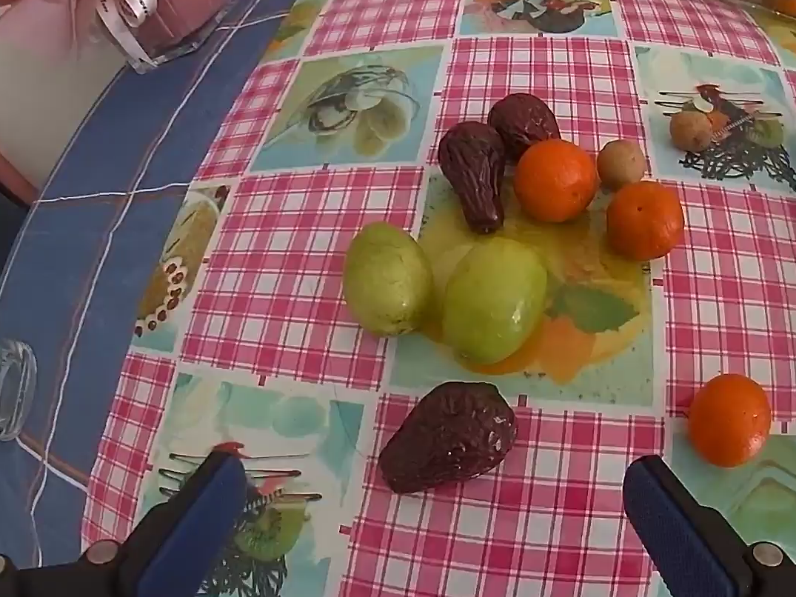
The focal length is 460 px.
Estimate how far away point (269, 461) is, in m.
0.19
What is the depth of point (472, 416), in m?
0.15
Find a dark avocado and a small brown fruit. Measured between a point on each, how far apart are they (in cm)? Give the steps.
Dark avocado: at (449, 447), depth ~ 15.4 cm
Small brown fruit: at (621, 164), depth ~ 19.5 cm
Offset in the image plane ~ 14.6 cm
Depth offset = 19.5 - 15.4 = 4.1 cm
Distance = sqrt(offset in the image plane**2 + depth offset**2) = sqrt(14.6**2 + 4.1**2) = 15.2 cm
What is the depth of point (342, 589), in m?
0.16
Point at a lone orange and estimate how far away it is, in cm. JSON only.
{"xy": [728, 419], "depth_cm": 13.7}
